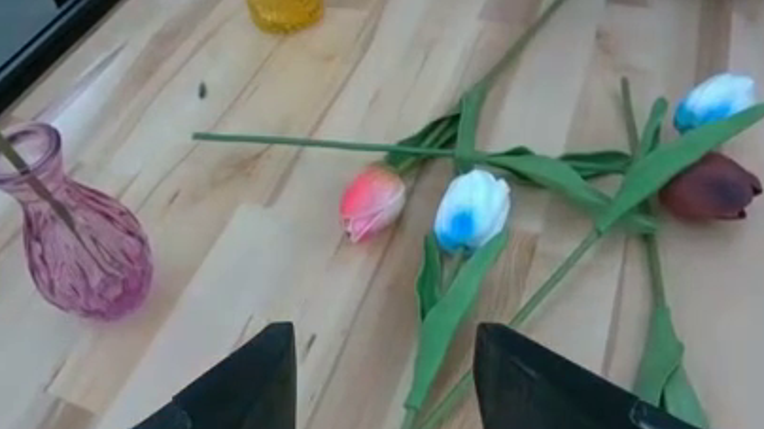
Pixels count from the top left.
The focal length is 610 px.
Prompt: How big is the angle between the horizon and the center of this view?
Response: 50 degrees

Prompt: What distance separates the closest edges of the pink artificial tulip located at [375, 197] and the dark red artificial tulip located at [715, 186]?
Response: 0.135 m

